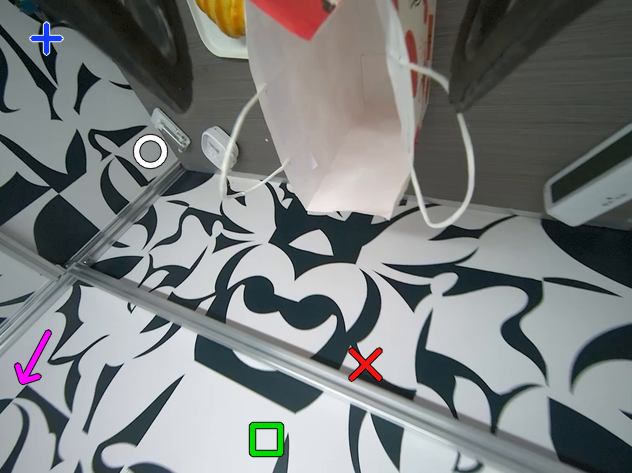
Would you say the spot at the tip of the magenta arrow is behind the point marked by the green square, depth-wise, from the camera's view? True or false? true
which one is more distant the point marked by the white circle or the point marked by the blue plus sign the point marked by the white circle
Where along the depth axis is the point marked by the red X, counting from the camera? ~43.3 centimeters
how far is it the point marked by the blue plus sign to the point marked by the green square ~91.7 centimeters
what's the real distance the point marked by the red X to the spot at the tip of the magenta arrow ~70.5 centimeters
